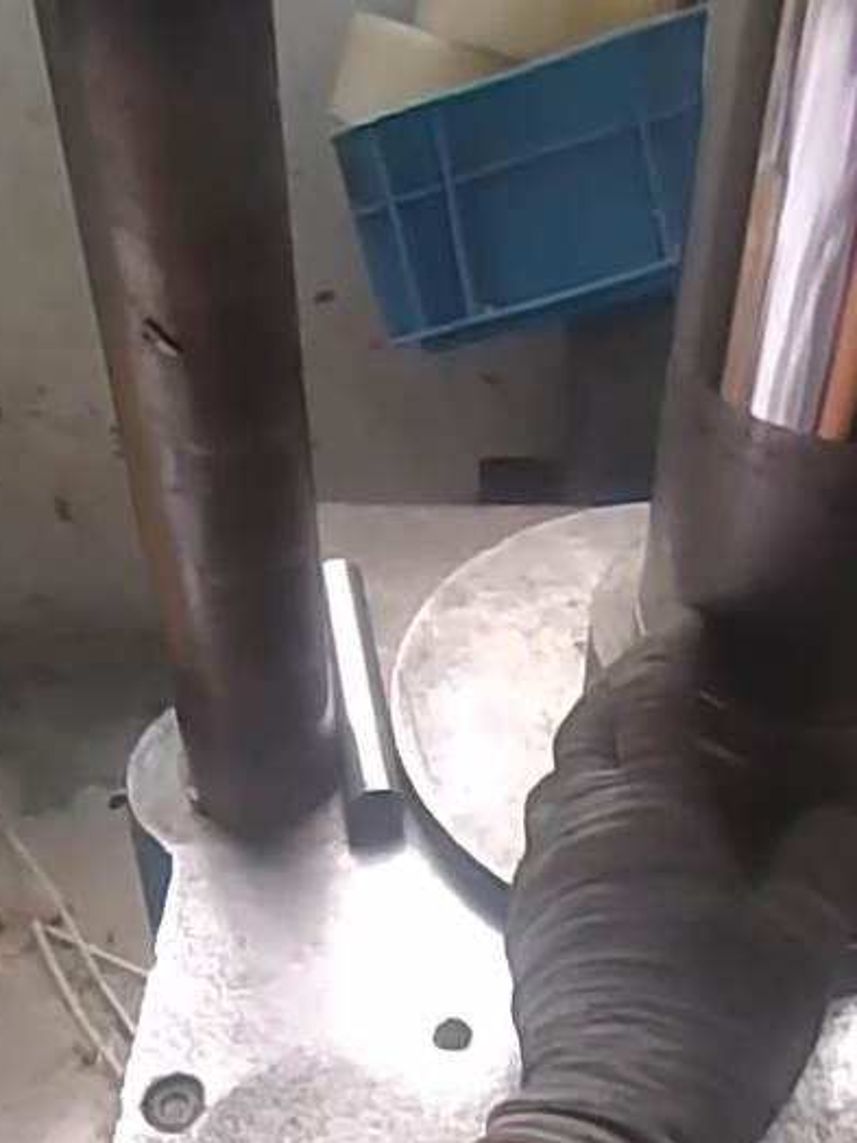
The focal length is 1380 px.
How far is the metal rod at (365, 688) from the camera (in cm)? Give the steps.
Edges: (351, 563), (376, 854)
Actual size ~ 13.0 cm
Size in pixels = sqrt((376 - 351)**2 + (854 - 563)**2) = 292 px
Distance = focal length * actual size / size in pixels = 1380 * 13.0 / 292 = 61.4 cm
